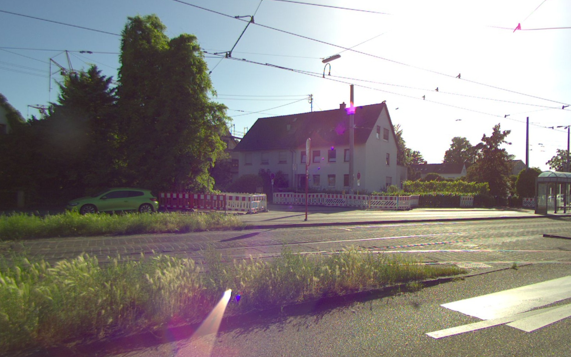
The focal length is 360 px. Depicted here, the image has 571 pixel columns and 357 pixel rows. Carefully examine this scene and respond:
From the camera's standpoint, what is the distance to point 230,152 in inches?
2372

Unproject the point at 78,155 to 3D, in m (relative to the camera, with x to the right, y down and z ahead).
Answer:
(-11.94, -1.27, 21.40)

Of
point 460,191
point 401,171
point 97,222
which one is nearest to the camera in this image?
point 97,222

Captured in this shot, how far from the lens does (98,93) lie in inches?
915

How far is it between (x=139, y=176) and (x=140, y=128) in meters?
3.08

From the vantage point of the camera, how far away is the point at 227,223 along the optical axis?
1288 cm

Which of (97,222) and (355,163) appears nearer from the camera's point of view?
(97,222)

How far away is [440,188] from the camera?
35623 mm

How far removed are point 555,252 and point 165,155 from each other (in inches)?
783

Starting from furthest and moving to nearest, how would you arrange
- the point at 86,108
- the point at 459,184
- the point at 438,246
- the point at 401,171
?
the point at 401,171 > the point at 459,184 > the point at 86,108 > the point at 438,246

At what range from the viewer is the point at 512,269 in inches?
258

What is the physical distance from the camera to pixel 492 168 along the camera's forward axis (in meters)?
44.0

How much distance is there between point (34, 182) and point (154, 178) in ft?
19.8

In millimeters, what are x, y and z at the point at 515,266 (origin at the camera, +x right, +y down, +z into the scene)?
(4414, 1625, 6638)

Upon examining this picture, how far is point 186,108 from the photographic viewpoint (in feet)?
72.1

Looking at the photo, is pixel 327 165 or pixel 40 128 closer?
pixel 40 128

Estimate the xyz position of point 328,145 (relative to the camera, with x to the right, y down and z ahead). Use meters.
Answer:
(4.97, -3.61, 41.14)

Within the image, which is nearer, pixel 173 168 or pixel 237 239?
pixel 237 239

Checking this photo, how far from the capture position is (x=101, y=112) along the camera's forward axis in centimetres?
2306

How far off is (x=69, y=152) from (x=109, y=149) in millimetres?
2102

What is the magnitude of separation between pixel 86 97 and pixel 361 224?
18912 mm

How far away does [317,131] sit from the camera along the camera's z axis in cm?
4312

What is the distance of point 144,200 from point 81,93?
8.74m
